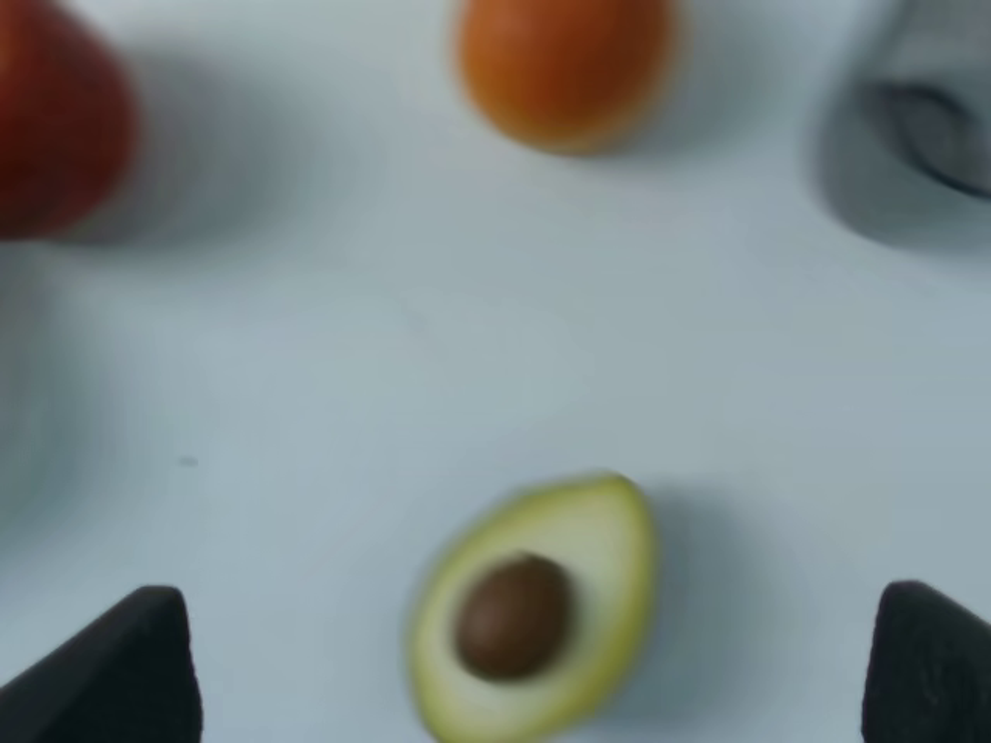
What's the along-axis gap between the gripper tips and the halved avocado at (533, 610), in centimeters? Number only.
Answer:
11.5
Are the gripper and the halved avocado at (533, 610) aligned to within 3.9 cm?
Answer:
no
